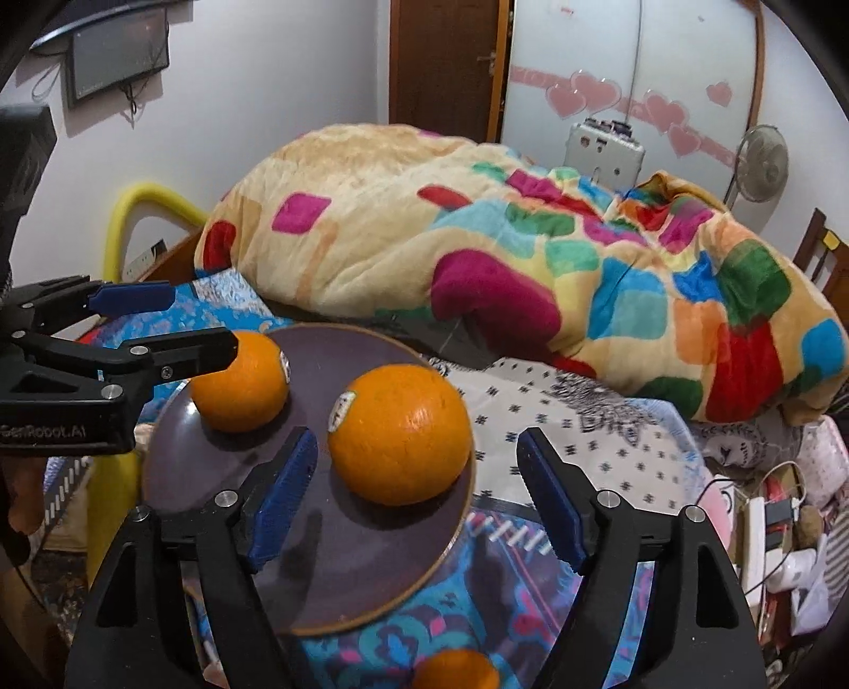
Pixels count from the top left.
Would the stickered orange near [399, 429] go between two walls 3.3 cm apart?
no

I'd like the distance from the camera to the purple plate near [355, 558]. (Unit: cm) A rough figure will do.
13

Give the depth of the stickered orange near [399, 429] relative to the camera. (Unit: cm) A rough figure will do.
13

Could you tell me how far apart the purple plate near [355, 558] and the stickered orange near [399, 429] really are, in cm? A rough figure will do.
7

